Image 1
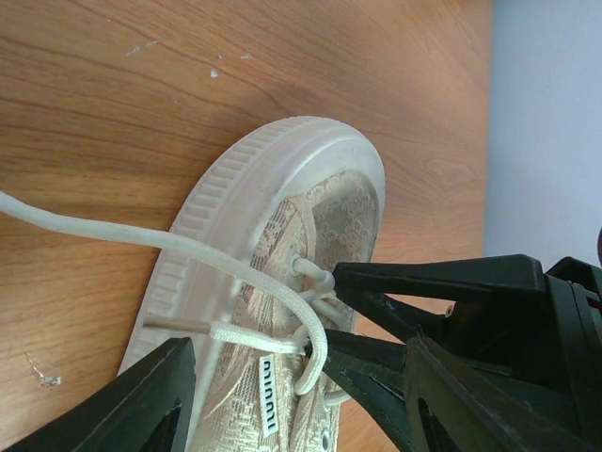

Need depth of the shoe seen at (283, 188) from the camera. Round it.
~14 cm
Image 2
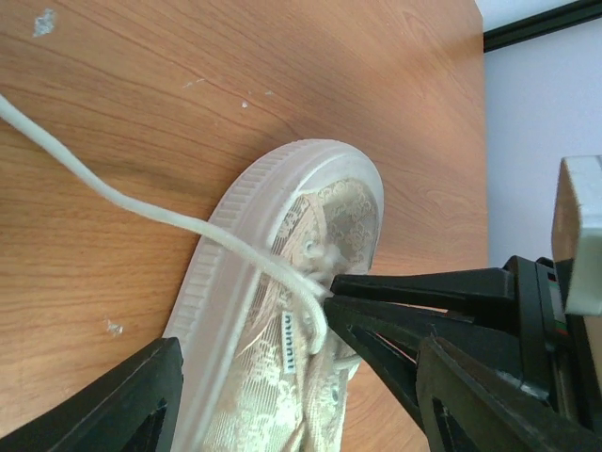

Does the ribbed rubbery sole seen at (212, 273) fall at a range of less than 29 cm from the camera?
Yes
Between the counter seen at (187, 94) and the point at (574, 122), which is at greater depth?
The point at (574, 122)
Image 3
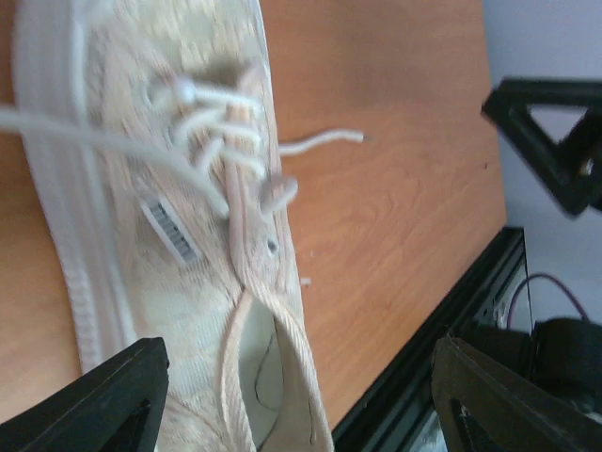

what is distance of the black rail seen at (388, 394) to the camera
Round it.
~33 cm
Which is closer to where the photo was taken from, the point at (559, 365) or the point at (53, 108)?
The point at (53, 108)
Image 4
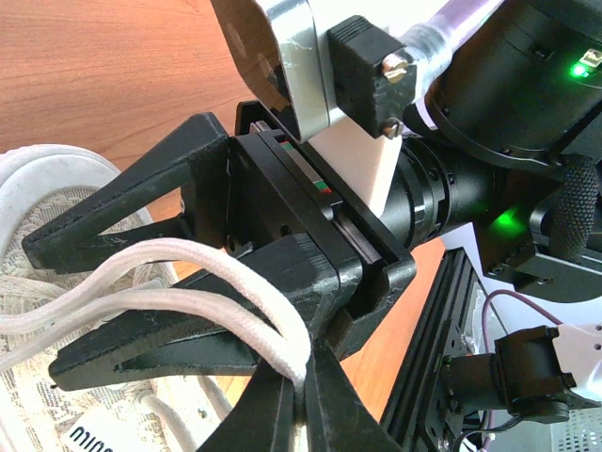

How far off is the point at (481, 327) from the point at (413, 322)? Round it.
~24 cm
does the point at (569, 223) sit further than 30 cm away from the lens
No
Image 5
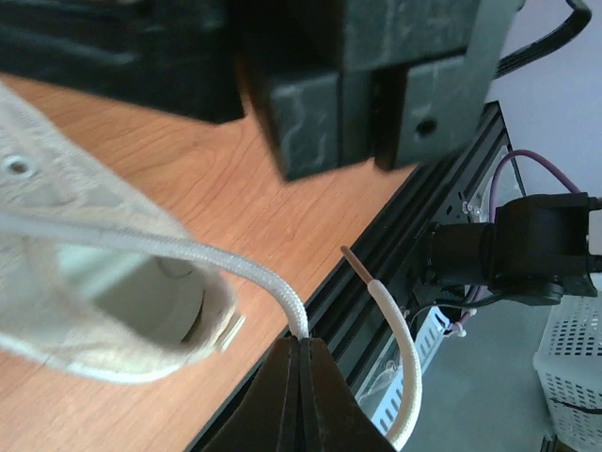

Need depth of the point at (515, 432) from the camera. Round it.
~53 cm
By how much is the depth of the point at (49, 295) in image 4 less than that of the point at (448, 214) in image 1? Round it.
31 cm
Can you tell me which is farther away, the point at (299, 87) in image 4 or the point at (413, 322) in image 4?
The point at (413, 322) in image 4
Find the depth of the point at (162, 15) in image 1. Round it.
~15 cm
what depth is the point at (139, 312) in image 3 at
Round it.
~14 cm
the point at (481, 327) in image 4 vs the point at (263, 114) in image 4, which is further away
The point at (481, 327) in image 4
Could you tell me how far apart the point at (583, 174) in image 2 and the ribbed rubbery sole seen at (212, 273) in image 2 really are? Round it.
~15 cm
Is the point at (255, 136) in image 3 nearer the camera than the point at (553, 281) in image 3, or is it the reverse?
The point at (255, 136) in image 3
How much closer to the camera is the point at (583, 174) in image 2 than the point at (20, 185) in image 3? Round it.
3 cm
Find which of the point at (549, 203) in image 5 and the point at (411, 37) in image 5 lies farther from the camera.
The point at (549, 203) in image 5
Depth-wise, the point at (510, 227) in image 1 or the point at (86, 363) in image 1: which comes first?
The point at (86, 363) in image 1
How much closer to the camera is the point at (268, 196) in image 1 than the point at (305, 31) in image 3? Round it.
12 cm
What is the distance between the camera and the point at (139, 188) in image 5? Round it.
~21 cm
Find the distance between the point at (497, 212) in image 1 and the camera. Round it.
~68 cm
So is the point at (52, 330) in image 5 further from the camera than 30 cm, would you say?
No
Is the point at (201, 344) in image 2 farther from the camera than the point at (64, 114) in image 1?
Yes
